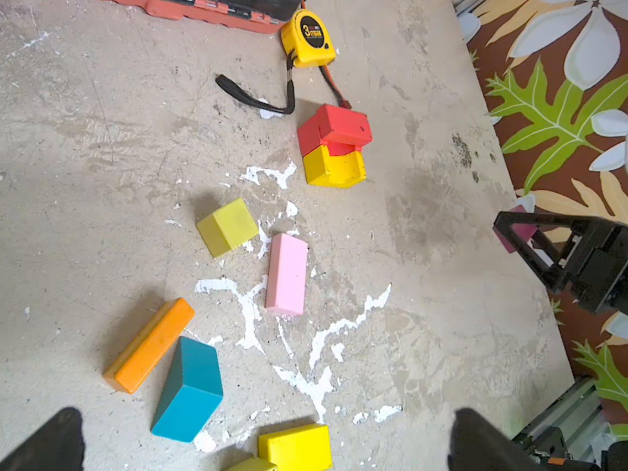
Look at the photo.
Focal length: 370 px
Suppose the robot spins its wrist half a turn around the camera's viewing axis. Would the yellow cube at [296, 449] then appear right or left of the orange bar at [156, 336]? left
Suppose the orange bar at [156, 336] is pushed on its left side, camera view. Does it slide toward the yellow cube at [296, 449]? yes
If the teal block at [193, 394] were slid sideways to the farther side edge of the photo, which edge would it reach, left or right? right
